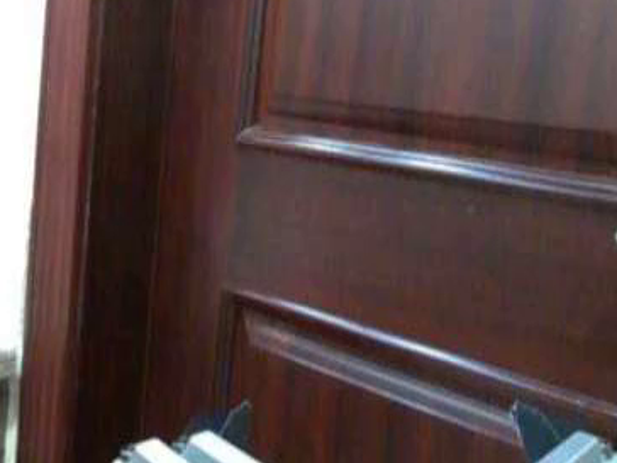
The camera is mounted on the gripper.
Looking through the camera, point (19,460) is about 671 mm away.
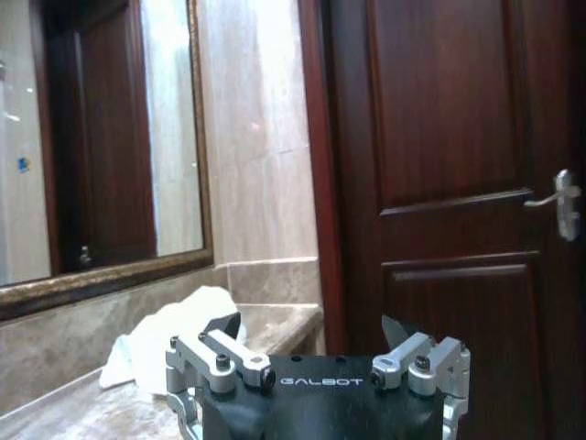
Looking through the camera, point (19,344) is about 547 mm away.
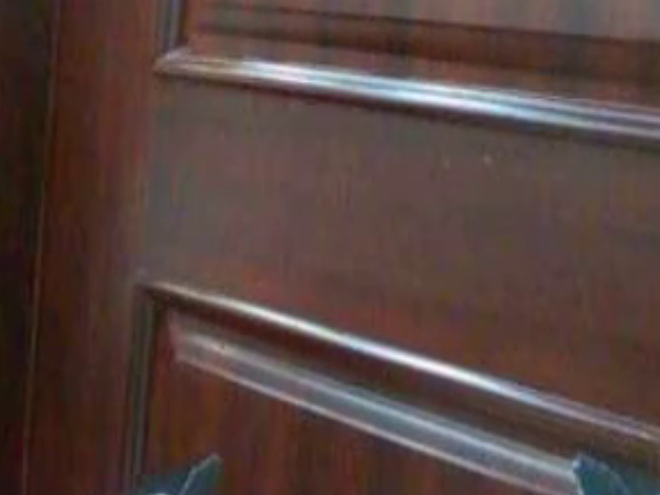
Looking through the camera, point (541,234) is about 452 mm away.
